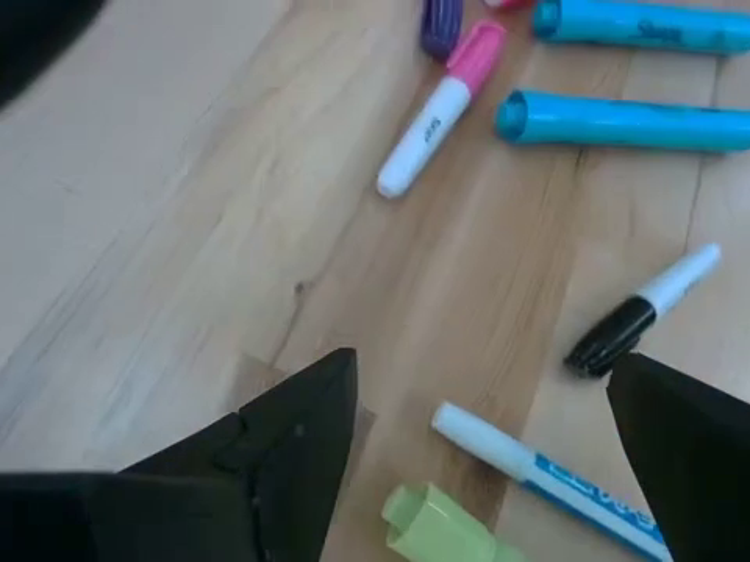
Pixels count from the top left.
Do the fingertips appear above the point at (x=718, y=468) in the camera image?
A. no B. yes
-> B. yes
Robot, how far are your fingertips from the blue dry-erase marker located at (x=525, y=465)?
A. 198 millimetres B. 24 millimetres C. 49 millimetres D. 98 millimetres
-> C. 49 millimetres
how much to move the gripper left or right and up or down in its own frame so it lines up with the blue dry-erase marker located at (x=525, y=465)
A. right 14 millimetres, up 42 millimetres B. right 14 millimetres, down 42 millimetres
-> B. right 14 millimetres, down 42 millimetres
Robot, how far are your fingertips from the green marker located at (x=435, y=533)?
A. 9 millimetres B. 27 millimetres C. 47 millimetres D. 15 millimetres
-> C. 47 millimetres
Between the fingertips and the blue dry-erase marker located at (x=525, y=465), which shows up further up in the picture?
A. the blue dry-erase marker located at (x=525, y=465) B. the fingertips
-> B. the fingertips
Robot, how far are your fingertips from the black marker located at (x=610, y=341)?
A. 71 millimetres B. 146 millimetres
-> A. 71 millimetres
